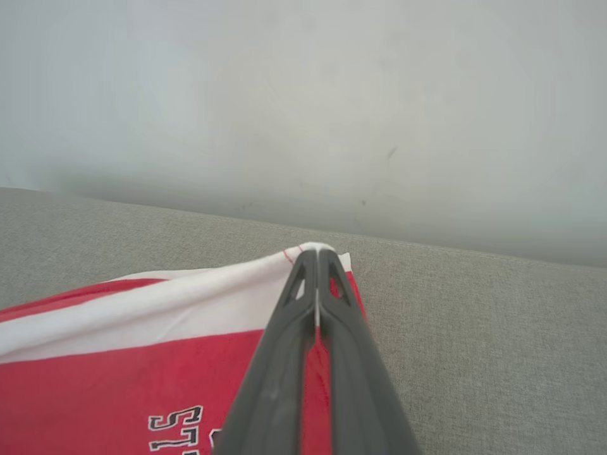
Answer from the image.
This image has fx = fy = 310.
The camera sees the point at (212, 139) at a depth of 15.3 inches.
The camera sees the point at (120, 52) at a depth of 13.0 inches.
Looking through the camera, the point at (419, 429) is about 6.9 inches away.
